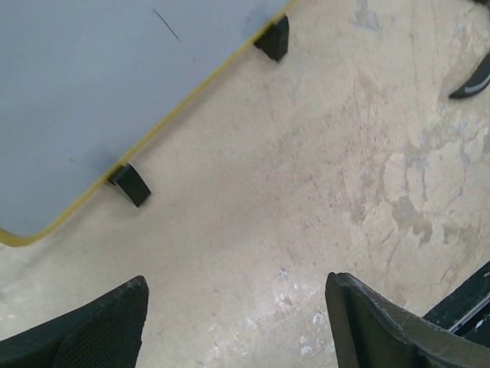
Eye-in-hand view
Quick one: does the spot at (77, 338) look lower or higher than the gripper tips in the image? The spot at (77, 338) is lower in the image.
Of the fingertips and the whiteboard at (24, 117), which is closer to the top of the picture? The whiteboard at (24, 117) is nearer the top of the picture than the fingertips.
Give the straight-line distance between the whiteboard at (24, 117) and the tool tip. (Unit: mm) Right now, the whiteboard at (24, 117) is 113 millimeters from the gripper tips.
